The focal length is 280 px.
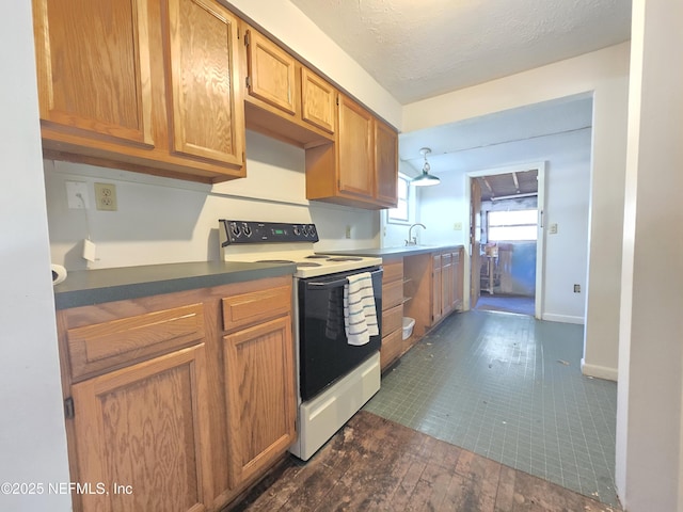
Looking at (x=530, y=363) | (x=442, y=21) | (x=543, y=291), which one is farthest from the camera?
(x=543, y=291)

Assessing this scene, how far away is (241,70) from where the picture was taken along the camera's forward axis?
132cm

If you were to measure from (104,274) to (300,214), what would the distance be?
4.21ft

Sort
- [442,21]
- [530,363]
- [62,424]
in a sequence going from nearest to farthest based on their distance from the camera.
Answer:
[62,424] → [442,21] → [530,363]

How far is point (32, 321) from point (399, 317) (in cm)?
203

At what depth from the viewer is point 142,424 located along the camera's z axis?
79 cm

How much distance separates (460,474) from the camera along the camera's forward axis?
1221 millimetres

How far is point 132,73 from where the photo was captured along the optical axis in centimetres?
98

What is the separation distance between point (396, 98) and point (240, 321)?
244 cm

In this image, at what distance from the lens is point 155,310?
2.64ft

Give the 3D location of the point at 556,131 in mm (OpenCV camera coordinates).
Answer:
(2350, -1359, 3041)

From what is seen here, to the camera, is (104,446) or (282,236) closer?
(104,446)

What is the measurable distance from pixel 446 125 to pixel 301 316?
86.8 inches

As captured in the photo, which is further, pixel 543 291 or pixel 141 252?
pixel 543 291

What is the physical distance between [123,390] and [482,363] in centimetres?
234

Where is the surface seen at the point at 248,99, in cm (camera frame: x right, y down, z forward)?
(-46, -77, 136)

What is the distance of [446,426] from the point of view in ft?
4.99

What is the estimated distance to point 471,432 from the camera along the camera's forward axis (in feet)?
4.82

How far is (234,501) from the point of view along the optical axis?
3.61 feet

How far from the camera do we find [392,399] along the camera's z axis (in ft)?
5.83

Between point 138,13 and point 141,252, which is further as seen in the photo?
point 141,252

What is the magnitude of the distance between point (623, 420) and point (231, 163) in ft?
6.32

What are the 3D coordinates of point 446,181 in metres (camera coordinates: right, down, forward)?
(1.53, -1.08, 4.04)
